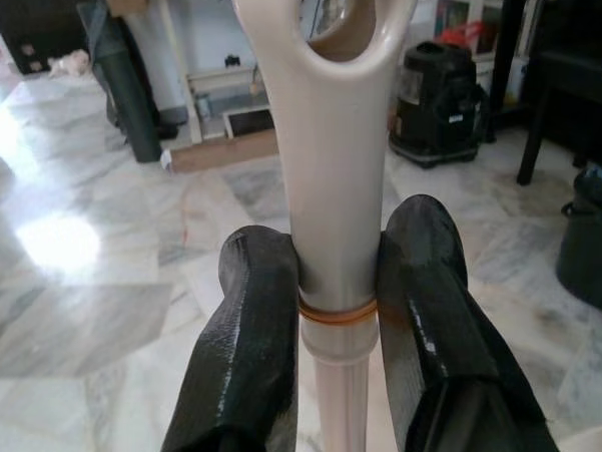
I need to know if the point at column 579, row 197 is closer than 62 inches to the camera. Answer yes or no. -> Yes.
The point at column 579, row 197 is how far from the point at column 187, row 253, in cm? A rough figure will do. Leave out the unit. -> 108
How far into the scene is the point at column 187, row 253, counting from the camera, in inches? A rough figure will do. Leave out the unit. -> 51
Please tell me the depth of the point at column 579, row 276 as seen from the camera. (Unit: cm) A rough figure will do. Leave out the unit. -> 99
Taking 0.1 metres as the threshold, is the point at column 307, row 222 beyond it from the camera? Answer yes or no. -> No.
